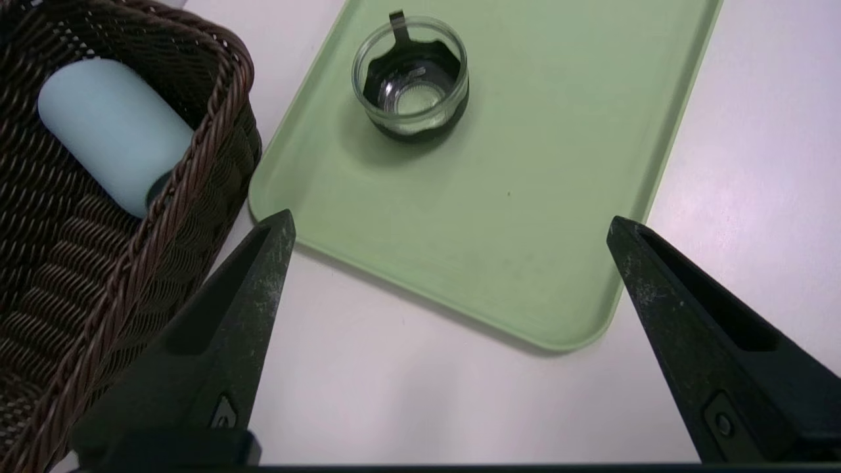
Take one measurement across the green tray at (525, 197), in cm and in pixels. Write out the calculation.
True size: about 27.0 cm
Edges: (313, 63), (658, 183)
Size in the image = sqrt((658 - 313)^2 + (183 - 63)^2) = 365 px
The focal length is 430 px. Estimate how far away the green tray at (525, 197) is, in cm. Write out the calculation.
Distance from the camera = focal length * true size / size in the image = 430 * 27.0 / 365 = 31.8 cm
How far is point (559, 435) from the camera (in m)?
0.254
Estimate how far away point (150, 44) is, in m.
0.276
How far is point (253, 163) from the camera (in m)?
0.314
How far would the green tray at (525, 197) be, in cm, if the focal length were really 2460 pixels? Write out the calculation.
Distance from the camera = focal length * true size / size in the image = 2460 * 27.0 / 365 = 182.0 cm
